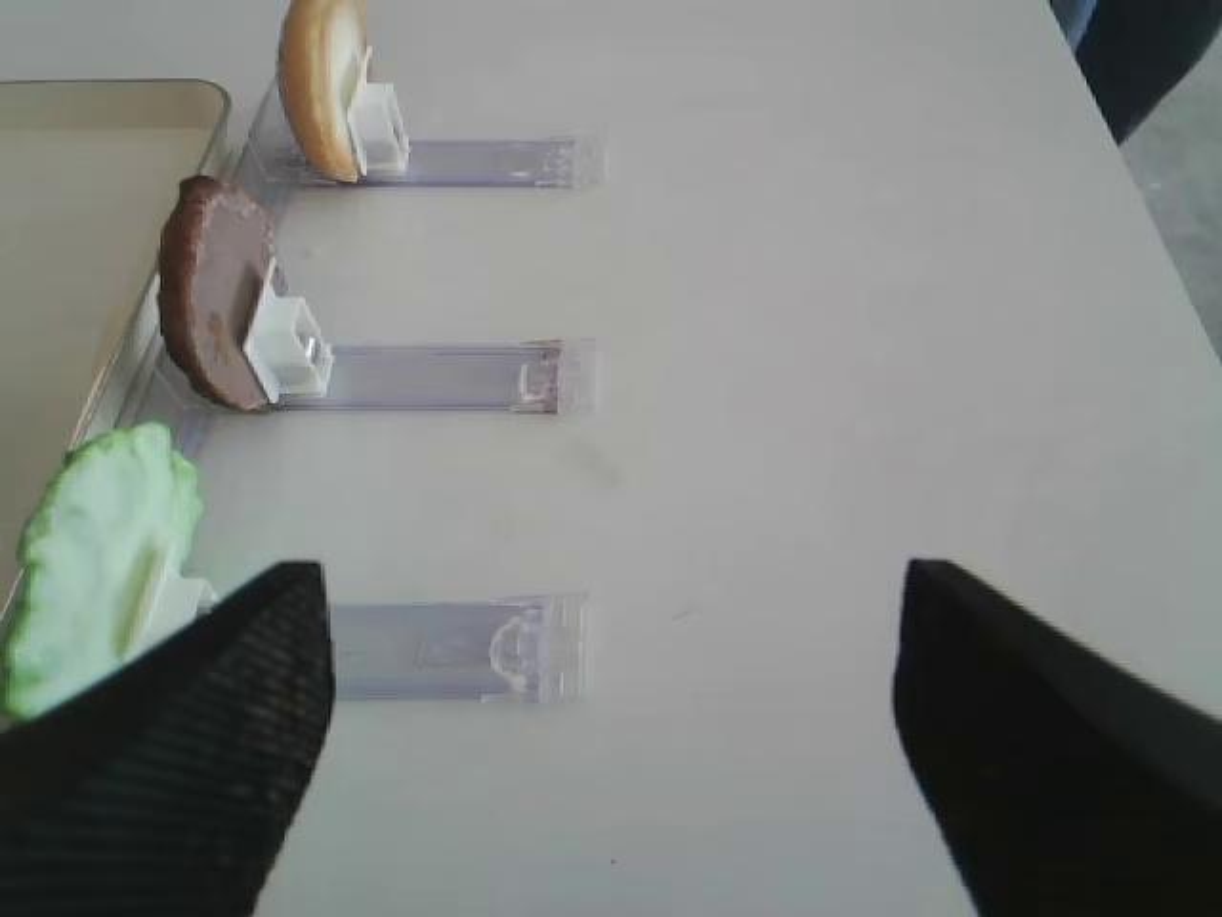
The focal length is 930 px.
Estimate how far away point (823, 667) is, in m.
0.329
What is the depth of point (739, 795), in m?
0.303
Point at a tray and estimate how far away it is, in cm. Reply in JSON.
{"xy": [96, 153], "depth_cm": 50.6}
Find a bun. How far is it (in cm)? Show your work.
Pixel: (325, 42)
Edge pixels: (280, 86), (352, 90)
Size in the image = √((352 - 280)² + (90 - 86)²) = 72 px
Physical size ≈ 3.2 cm
Depth = focal length × physical size / size in the image = 930 × 3.2 / 72 = 41.3 cm
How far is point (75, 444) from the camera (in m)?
0.384
